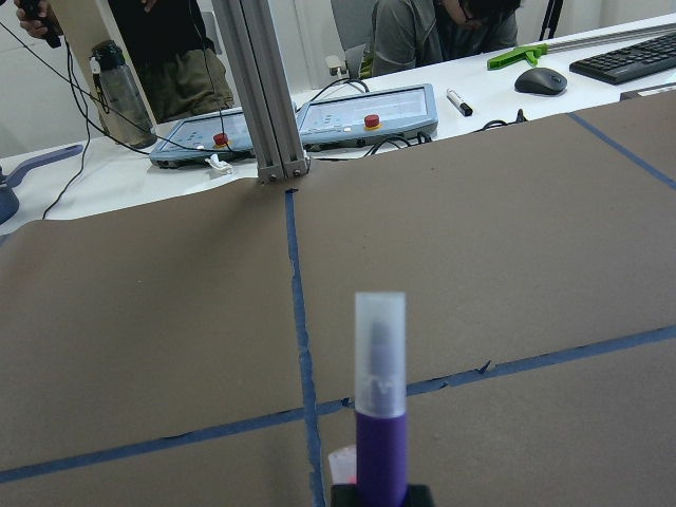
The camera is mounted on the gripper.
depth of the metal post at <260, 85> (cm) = 58.2
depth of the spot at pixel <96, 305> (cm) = 50.6
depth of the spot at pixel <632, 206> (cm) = 48.7
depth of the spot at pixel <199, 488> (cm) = 32.0
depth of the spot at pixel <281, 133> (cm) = 61.9
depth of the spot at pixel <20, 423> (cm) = 39.4
